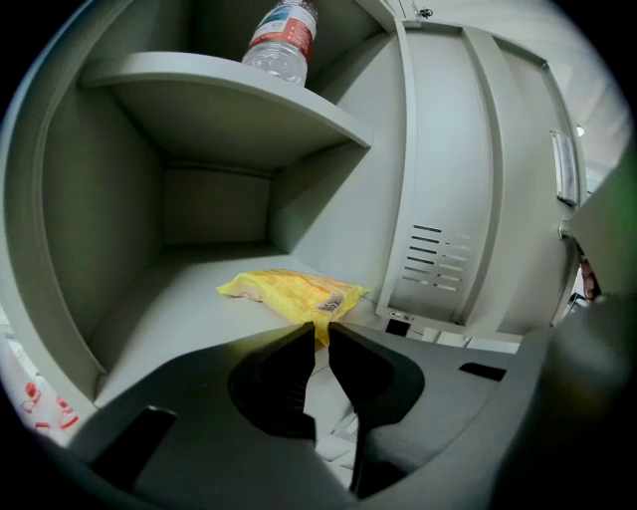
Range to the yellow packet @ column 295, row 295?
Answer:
Roughly 13.6 centimeters
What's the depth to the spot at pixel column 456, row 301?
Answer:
Roughly 12.0 centimeters
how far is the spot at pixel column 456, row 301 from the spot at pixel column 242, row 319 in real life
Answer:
Roughly 21.2 centimeters
